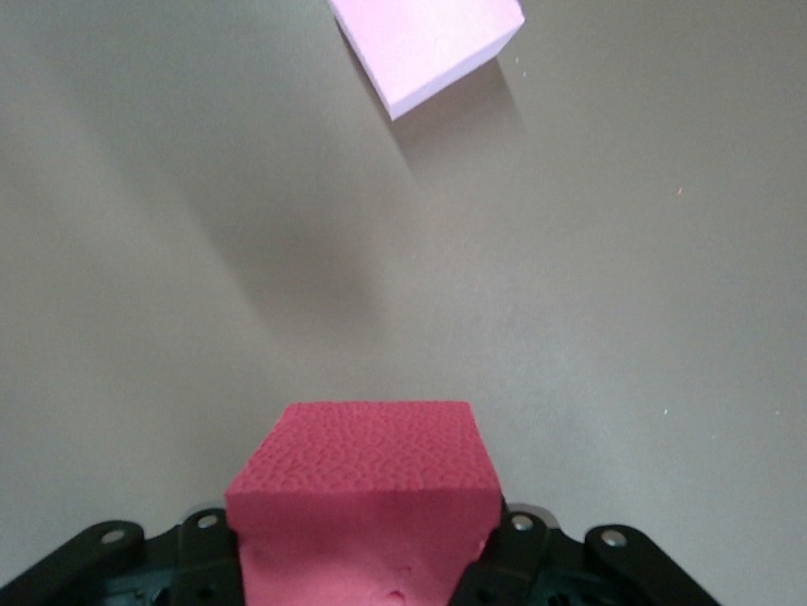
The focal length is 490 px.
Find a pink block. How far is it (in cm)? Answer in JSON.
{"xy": [366, 504], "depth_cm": 10.8}
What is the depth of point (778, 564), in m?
0.329
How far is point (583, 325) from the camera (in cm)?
28.4
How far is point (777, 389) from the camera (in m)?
0.296
